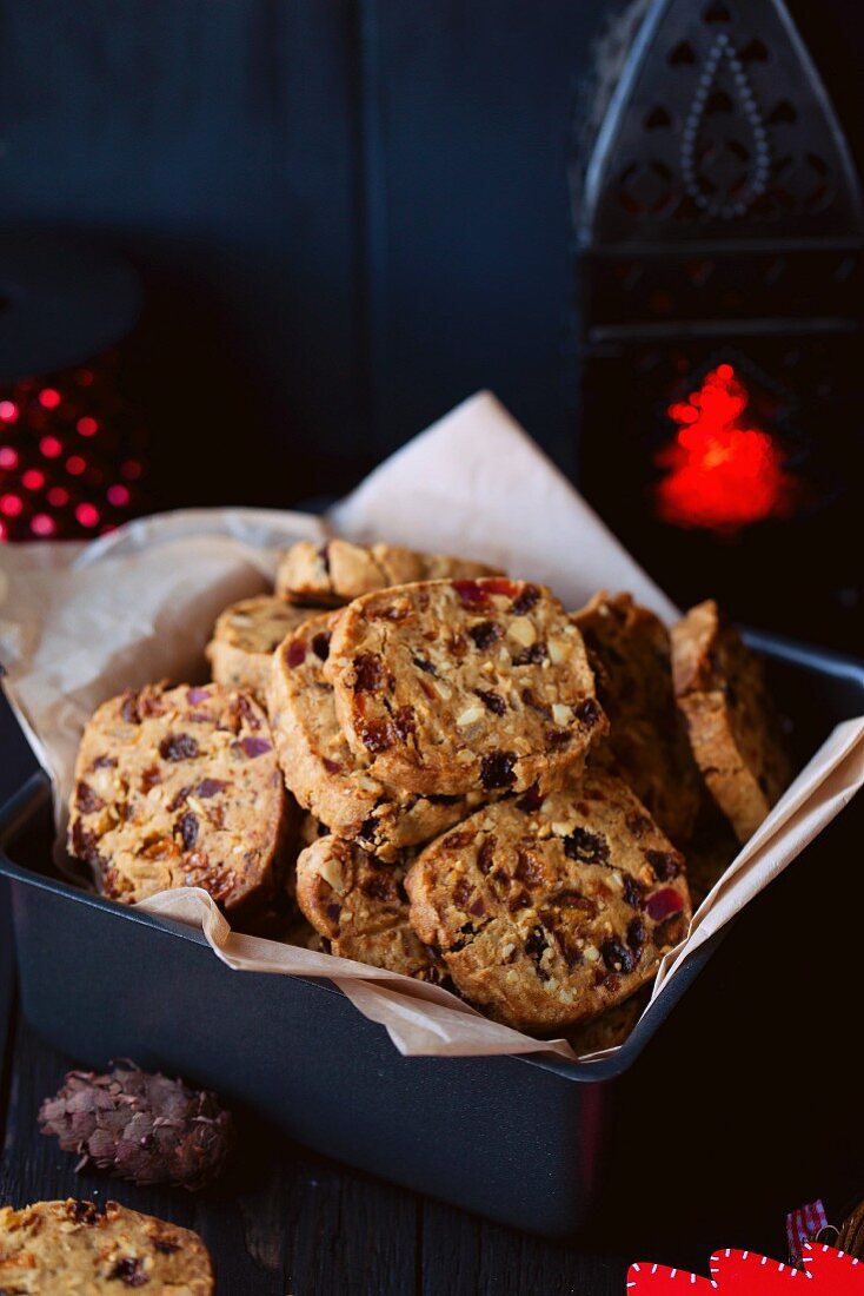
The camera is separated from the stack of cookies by 52.1 cm.
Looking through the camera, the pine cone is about 53.4 cm away.
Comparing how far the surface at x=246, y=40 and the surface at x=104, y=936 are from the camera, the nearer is the surface at x=104, y=936.
